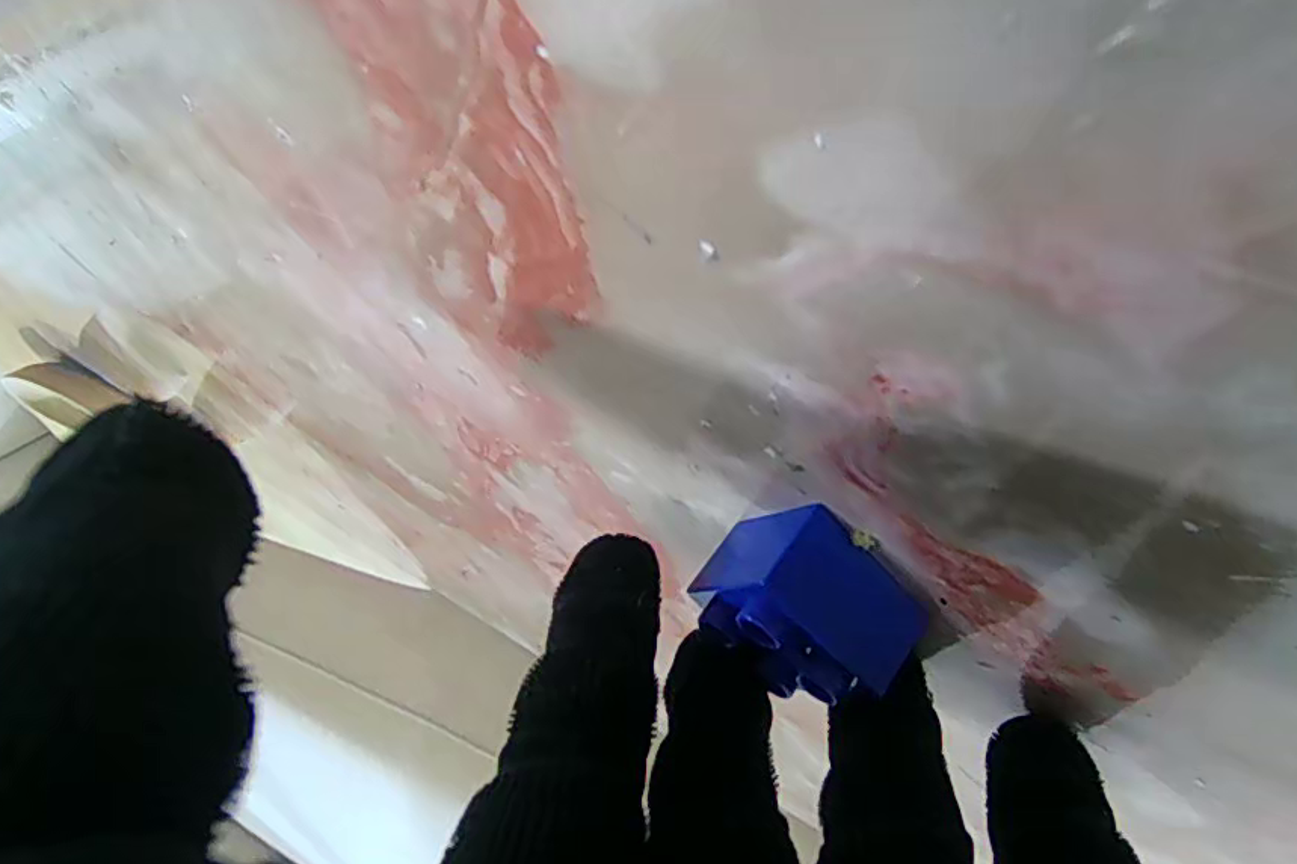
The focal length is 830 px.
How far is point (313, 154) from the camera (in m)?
0.16
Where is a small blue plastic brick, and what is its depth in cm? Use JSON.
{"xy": [811, 600], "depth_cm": 13.7}
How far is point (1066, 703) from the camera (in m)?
0.15
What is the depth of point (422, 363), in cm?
21.2
